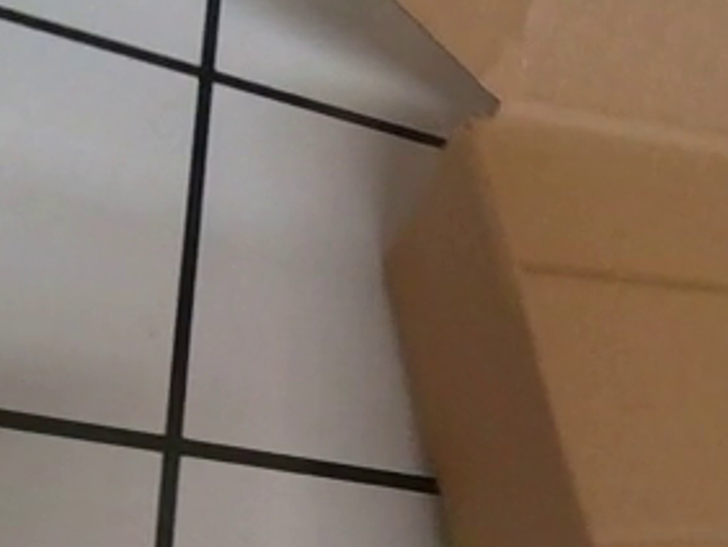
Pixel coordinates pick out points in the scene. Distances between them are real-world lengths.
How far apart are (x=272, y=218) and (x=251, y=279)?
1.9cm

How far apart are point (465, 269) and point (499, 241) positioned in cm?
1.3

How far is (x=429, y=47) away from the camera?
0.303 meters

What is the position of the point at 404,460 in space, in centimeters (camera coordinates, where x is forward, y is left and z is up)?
(23.2, -0.9, -4.3)

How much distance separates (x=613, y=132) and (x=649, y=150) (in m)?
0.012

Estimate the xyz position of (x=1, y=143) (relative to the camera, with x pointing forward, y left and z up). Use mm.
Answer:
(231, 79, 28)

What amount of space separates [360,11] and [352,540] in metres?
0.153

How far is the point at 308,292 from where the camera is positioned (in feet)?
0.801

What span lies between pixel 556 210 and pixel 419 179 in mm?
41

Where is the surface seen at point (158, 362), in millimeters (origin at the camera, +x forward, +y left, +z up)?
(220, 44, -19)

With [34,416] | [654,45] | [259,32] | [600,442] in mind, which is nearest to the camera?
[34,416]

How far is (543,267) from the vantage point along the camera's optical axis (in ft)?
0.881

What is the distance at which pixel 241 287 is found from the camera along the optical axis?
0.780 feet

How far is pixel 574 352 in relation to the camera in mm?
262

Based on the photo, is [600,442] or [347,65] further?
[347,65]

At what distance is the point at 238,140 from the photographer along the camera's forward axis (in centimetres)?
25.8

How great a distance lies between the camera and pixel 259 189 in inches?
9.98

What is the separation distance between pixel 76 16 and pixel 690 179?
6.06 inches

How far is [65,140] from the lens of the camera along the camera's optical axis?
0.781 feet

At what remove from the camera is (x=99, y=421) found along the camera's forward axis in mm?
208

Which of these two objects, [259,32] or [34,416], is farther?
[259,32]

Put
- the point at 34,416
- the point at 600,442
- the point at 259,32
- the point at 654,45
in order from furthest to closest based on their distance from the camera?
the point at 259,32 > the point at 600,442 > the point at 654,45 > the point at 34,416

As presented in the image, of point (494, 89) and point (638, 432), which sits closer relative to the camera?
point (494, 89)
